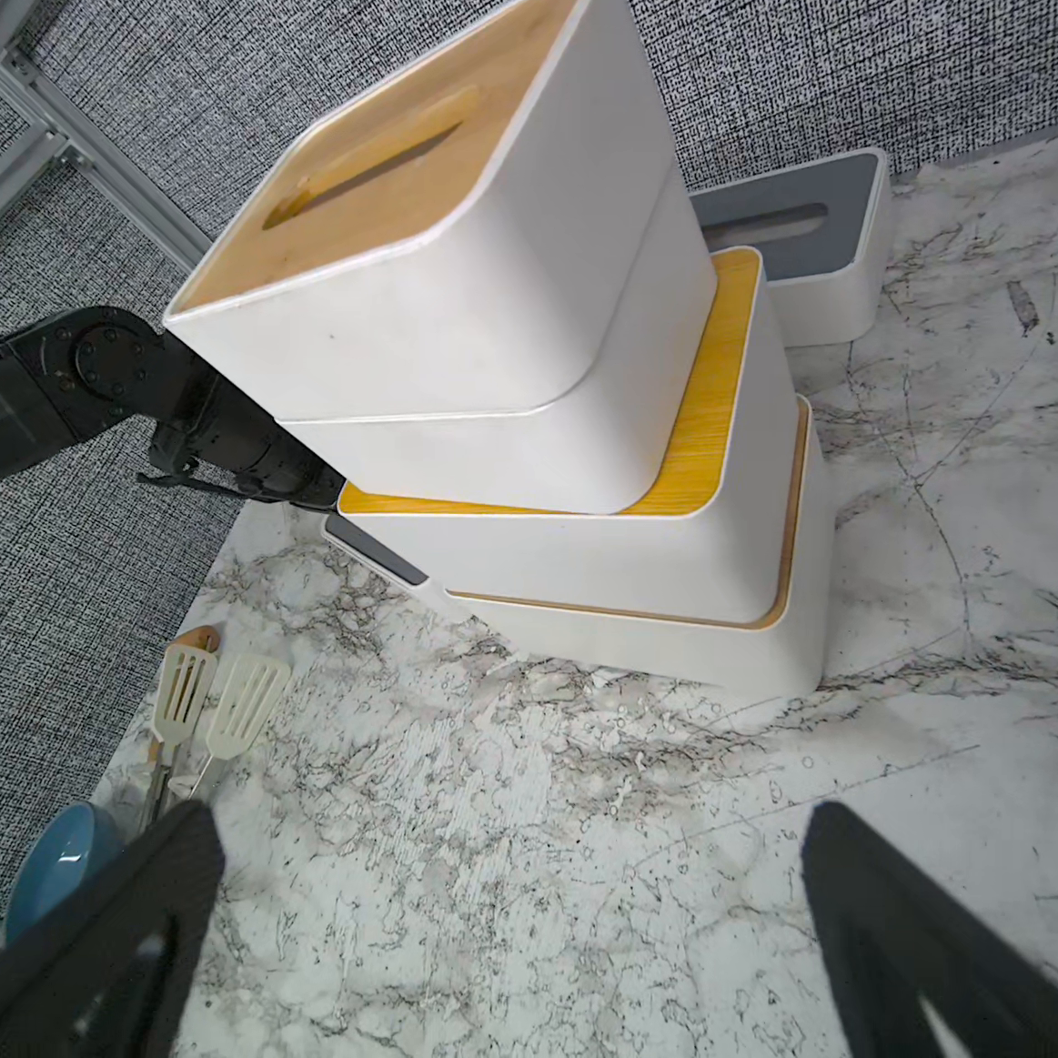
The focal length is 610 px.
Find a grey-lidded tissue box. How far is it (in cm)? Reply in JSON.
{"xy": [811, 210], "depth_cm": 46.3}
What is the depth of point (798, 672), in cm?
31.4
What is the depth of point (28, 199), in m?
0.702
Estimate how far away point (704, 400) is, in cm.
23.5
